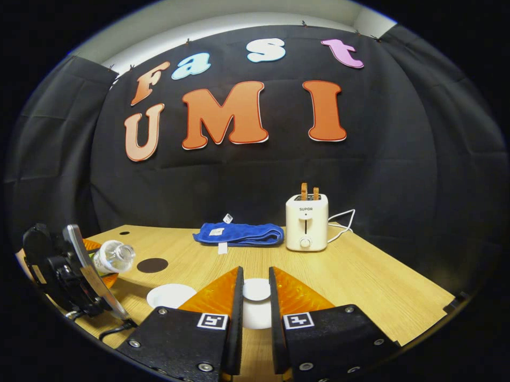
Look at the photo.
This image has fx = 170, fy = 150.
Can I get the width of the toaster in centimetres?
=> 11.2cm.
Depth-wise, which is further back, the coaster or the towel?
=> The towel.
